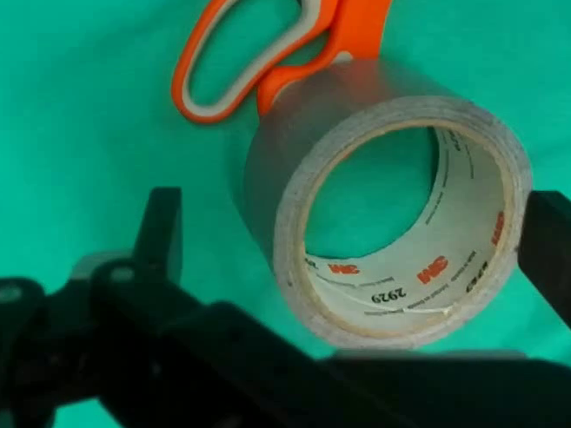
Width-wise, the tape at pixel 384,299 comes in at 100 mm.
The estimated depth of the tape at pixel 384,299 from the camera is 243 mm.
